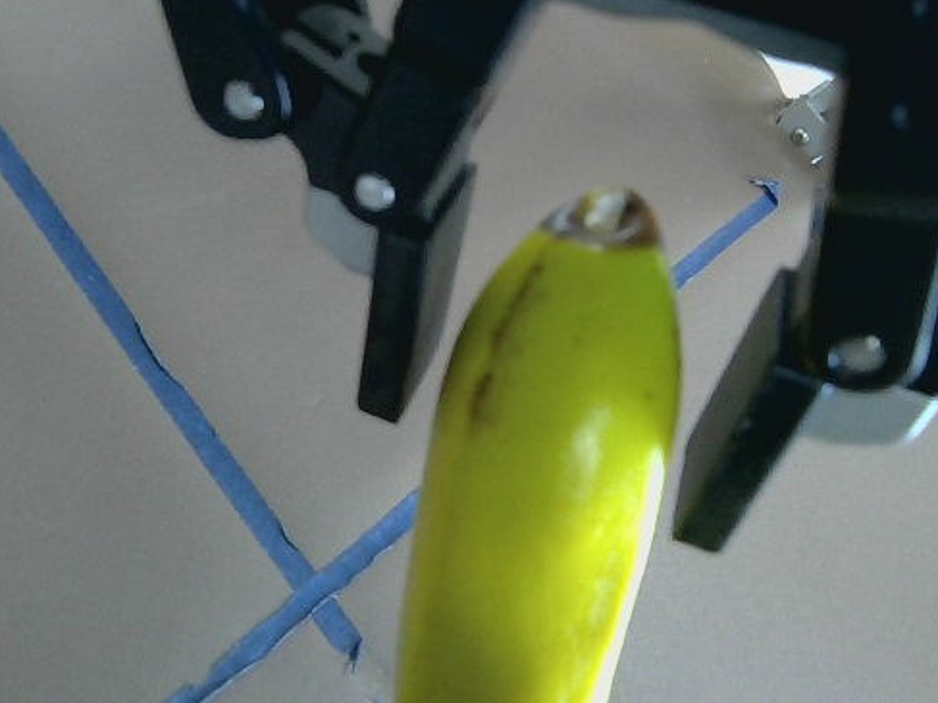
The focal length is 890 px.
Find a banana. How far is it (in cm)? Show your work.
Pixel: (555, 418)
Opposite edges: (429, 457), (659, 503)
Size in pixels = √((659 − 429)² + (503 − 457)²) = 235 px
Actual size ≈ 3.2 cm
Distance = focal length × actual size ÷ size in pixels = 890 × 3.2 ÷ 235 = 12.1 cm
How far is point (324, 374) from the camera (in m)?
0.335
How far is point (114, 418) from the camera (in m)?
0.298
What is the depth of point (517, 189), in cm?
41.2
